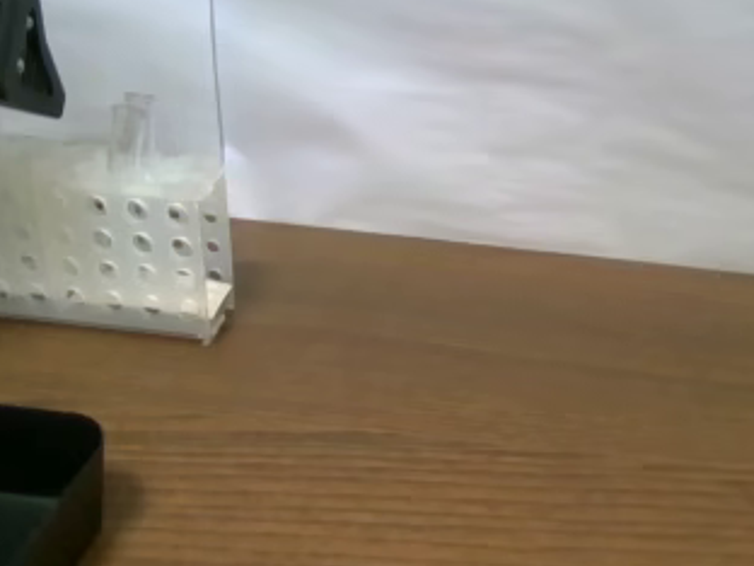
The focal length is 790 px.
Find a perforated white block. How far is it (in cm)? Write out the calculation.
Location: (35, 238)
Edge pixels: (39, 318), (57, 144)
Apparent size = √((57 - 39)² + (318 - 144)²) = 175 px
Actual size ≈ 10.2 cm
Depth = focal length · actual size / apparent size = 790 · 10.2 / 175 = 46.0 cm
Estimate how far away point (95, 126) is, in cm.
58.9
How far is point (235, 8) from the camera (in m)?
0.544
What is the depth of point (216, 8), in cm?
54.4
